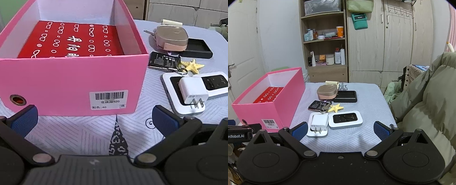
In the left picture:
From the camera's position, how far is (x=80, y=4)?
39.7 cm

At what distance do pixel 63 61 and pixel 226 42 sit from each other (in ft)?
1.61

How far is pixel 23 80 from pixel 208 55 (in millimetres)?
385

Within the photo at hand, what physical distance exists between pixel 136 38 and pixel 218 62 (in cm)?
26.2

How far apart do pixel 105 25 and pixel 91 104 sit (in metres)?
0.26

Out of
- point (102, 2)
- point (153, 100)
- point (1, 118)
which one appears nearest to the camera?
point (1, 118)

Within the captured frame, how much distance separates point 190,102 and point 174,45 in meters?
0.14

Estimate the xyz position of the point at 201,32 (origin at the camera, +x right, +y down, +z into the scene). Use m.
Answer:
(0.268, -0.167, 0.475)

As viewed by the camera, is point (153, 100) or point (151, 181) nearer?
point (151, 181)

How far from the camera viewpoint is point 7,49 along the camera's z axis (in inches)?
9.47

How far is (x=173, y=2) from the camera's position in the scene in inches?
39.86

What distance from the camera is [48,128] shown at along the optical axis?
243 millimetres

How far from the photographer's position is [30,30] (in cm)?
33.9

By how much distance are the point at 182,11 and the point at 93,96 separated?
1.10m

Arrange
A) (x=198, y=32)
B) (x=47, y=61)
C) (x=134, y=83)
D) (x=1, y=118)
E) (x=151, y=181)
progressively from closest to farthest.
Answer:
(x=151, y=181) < (x=1, y=118) < (x=47, y=61) < (x=134, y=83) < (x=198, y=32)

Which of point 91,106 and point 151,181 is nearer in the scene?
point 151,181

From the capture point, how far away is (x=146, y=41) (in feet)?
1.38

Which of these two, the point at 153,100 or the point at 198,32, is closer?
the point at 153,100

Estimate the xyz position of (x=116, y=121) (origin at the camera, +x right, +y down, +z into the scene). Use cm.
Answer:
(0.4, 4.2, 26.1)

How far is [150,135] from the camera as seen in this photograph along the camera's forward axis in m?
0.25

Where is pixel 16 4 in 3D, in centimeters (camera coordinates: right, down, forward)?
(-83.1, -73.5, 124.2)

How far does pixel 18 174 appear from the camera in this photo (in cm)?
5.0

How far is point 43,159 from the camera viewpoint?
60 millimetres
